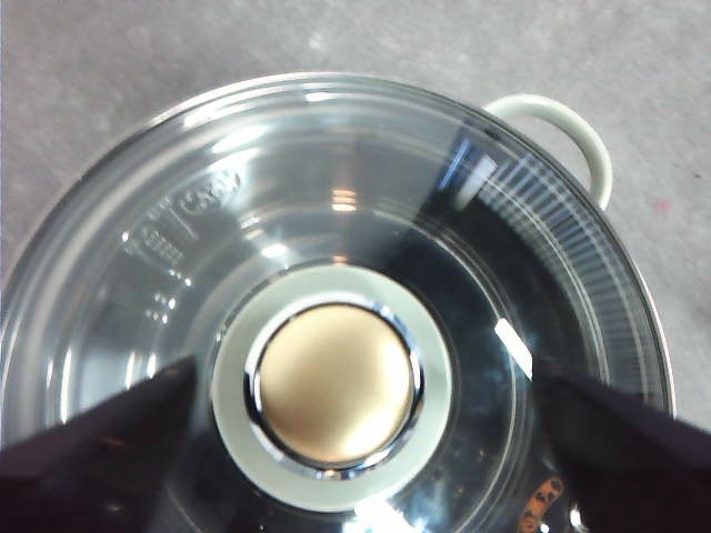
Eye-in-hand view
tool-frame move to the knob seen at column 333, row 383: 0.8cm to the left / 0.3cm down / 0.2cm back.
